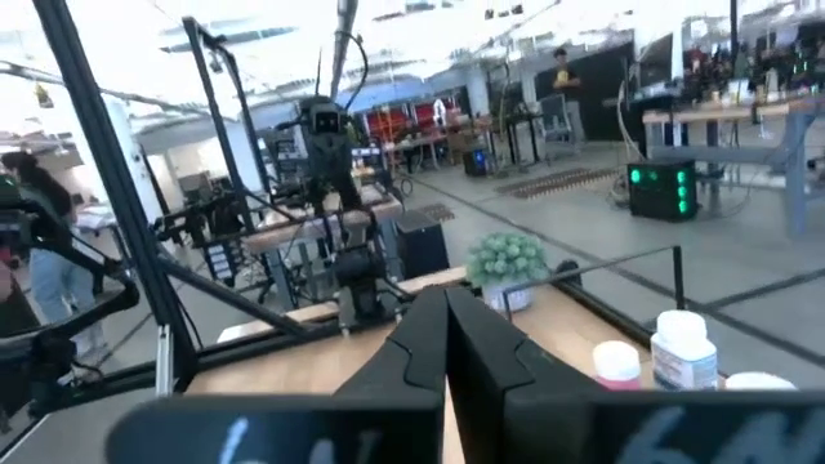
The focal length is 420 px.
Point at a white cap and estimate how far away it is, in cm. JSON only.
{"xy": [616, 362], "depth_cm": 36.9}
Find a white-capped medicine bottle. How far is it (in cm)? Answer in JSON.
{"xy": [683, 349], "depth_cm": 38.5}
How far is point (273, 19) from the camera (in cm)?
447.0
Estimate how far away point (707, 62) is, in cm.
370.3
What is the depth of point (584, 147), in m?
5.544
